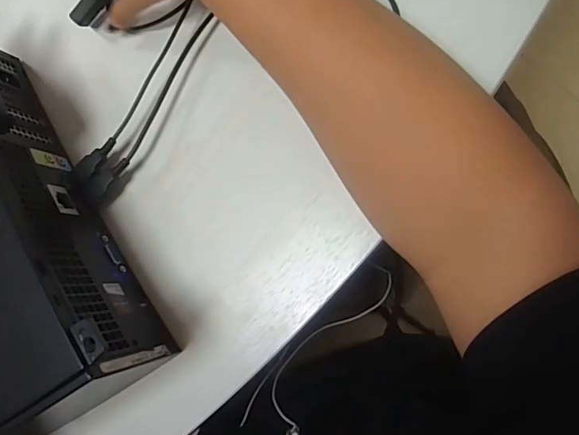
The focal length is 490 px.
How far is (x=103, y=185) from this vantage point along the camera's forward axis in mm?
307

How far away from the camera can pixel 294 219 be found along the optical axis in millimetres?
289

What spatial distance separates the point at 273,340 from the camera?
0.946ft

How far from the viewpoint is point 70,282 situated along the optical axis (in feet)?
0.811

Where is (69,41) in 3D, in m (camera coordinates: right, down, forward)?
(-0.179, -0.143, 0.350)

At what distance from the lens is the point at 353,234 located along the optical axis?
0.919 feet

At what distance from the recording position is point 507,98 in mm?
537

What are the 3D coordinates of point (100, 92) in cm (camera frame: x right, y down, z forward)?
(-14.2, -9.4, 33.8)

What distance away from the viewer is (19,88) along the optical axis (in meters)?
0.331

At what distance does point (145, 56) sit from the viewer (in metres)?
0.334

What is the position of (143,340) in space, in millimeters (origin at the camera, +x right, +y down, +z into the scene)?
(-83, 74, 271)

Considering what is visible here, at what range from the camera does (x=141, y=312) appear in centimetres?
29.1
